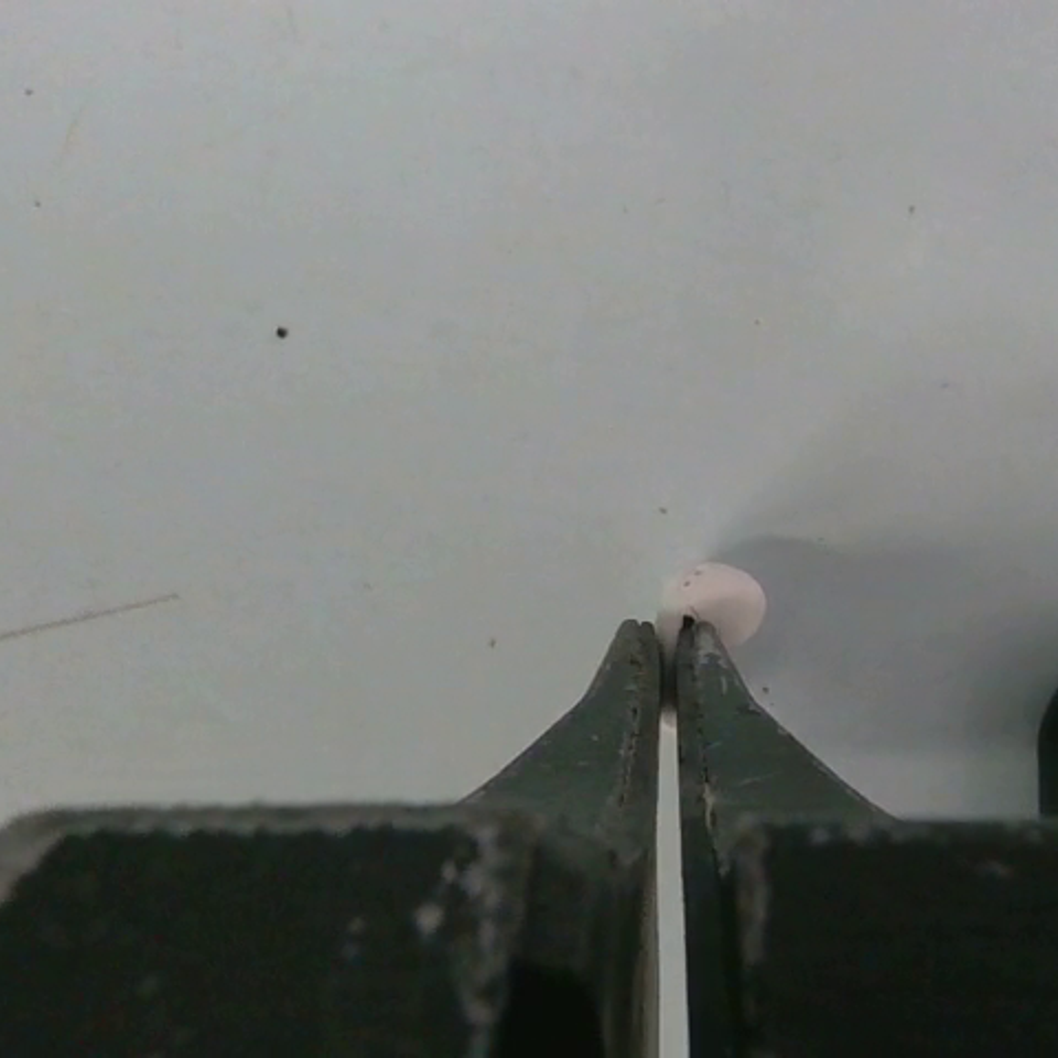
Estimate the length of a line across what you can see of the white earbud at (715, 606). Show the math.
Physical size ≈ 1.9 cm
Endpoints: (660, 606), (765, 606)
Size in the image = 765 - 660 = 105 px
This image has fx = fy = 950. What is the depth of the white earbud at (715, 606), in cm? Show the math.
Depth = focal length · physical size / size in the image = 950 · 1.9 / 105 = 17.2 cm
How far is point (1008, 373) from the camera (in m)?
0.176
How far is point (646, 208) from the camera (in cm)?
16.1
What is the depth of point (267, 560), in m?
0.152
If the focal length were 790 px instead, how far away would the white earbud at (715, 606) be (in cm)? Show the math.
Depth = focal length · physical size / size in the image = 790 · 1.9 / 105 = 14.3 cm
